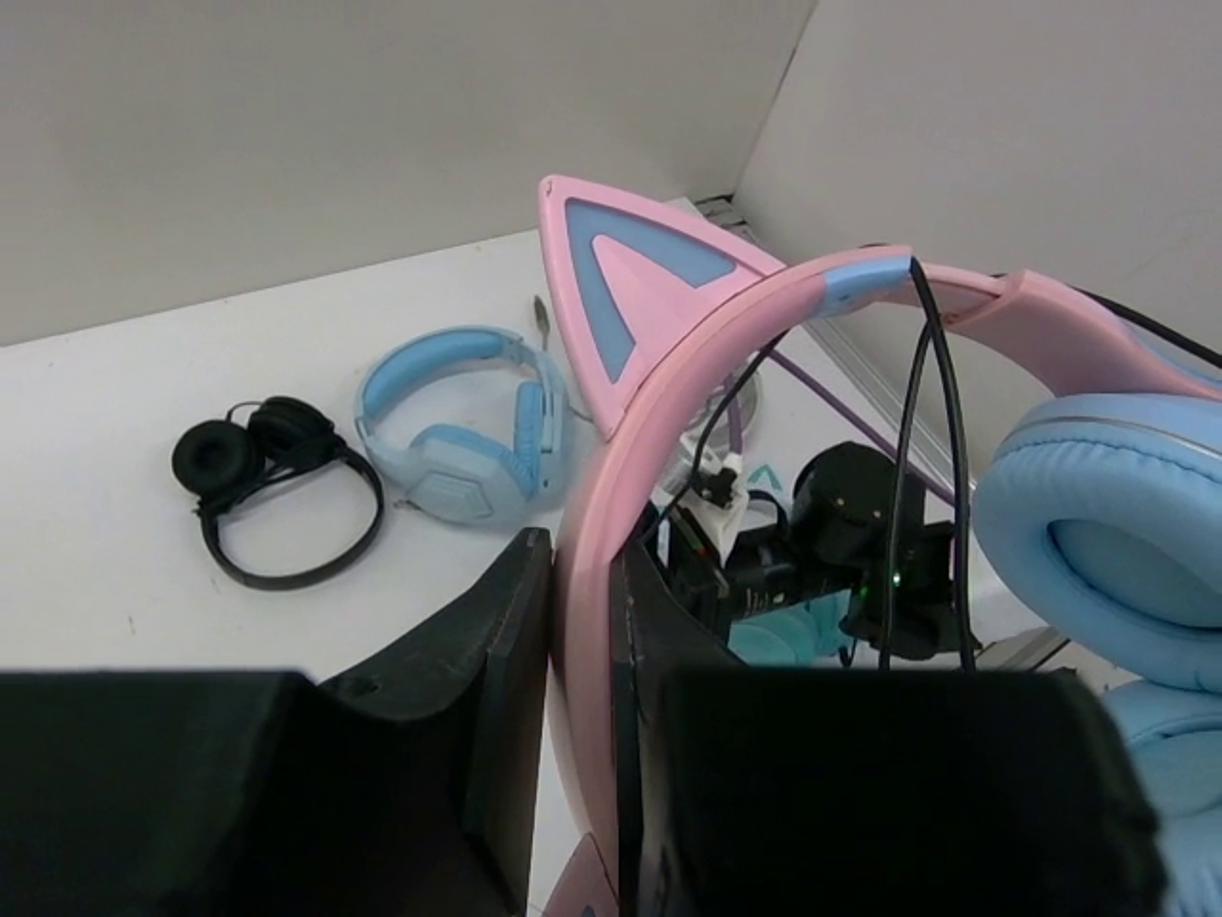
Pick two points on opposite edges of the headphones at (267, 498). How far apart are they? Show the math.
True size ≈ 14.2 cm
Edges: (203, 529), (360, 455)
Apparent size = √((360 - 203)² + (529 - 455)²) = 174 px
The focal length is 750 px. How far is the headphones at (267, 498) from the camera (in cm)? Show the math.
Depth = focal length × true size / apparent size = 750 × 14.2 / 174 = 61.2 cm
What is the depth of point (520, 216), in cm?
91.6
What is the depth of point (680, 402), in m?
0.14
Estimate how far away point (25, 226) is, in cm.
61.7
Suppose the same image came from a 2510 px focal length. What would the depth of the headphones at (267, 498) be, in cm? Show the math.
Depth = focal length × true size / apparent size = 2510 × 14.2 / 174 = 204.8 cm
